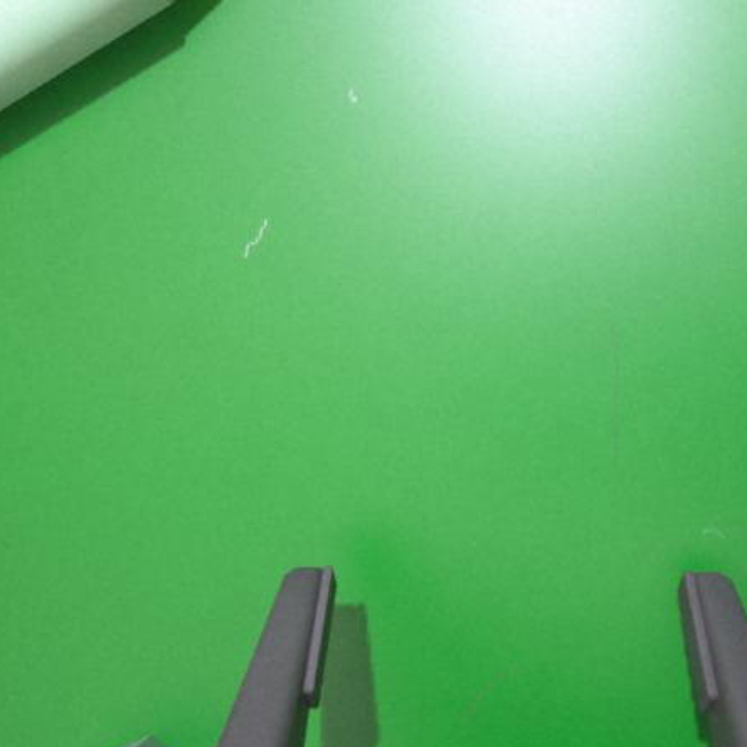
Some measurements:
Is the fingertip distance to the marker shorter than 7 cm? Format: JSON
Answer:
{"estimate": false}
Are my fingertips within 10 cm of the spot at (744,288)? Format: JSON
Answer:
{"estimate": true}
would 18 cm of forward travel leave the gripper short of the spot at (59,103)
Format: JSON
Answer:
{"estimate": false}
